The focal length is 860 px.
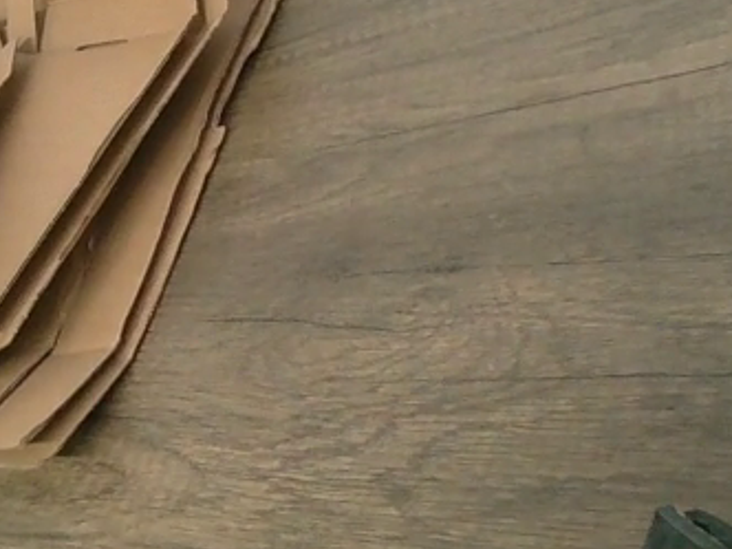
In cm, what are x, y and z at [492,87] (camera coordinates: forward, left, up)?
(34.9, -4.9, 7.4)

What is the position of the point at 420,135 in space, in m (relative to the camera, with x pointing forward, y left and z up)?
(0.349, -0.020, 0.055)

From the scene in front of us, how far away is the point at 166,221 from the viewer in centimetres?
37.4

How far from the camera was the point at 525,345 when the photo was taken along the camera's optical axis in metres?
0.268

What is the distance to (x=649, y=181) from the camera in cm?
28.8

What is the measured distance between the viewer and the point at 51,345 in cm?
34.8

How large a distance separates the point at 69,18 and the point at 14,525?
32.5 centimetres

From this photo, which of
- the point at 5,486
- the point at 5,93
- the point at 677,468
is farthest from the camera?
the point at 5,93

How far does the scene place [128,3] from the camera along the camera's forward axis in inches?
18.58

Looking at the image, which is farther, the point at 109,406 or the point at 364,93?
the point at 364,93

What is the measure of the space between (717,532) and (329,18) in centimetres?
37.8

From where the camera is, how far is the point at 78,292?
363mm

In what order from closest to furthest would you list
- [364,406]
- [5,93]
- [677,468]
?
[677,468], [364,406], [5,93]

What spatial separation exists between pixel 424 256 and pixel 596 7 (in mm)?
130

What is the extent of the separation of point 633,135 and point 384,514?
0.497ft

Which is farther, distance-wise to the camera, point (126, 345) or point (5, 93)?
point (5, 93)

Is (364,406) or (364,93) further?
(364,93)

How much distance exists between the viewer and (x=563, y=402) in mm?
251

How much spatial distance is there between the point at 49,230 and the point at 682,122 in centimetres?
25.2

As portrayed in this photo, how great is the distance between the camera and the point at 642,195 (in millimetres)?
286

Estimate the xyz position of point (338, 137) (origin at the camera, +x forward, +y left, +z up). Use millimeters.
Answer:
(371, 13, 59)

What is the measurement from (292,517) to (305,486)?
1.0 cm

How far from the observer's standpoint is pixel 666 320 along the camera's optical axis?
25.4 cm
